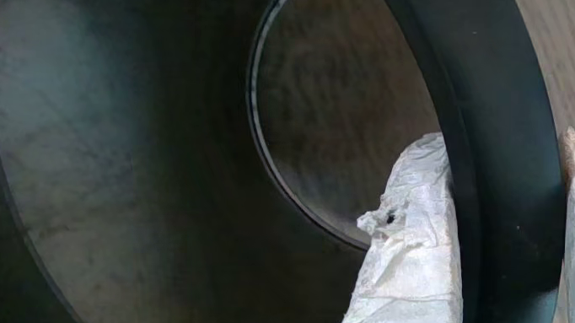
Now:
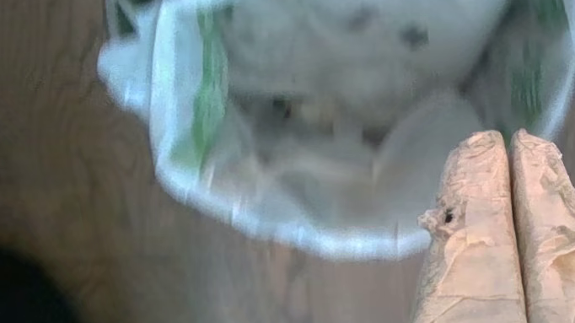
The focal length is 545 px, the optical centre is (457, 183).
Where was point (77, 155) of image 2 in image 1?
out of view
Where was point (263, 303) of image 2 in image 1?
out of view
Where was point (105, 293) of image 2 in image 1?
out of view
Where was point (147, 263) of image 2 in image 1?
out of view
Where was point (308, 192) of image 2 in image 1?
out of view
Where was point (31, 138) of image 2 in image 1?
out of view
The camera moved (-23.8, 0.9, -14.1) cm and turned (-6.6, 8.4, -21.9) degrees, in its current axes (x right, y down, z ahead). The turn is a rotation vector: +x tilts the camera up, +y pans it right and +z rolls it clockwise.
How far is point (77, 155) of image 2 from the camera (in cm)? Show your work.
Match in image 1: out of view, so can't triangulate
Estimated depth ≈ 54.0 cm
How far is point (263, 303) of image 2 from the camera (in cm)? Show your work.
Match in image 1: out of view, so can't triangulate
Estimated depth ≈ 66.1 cm
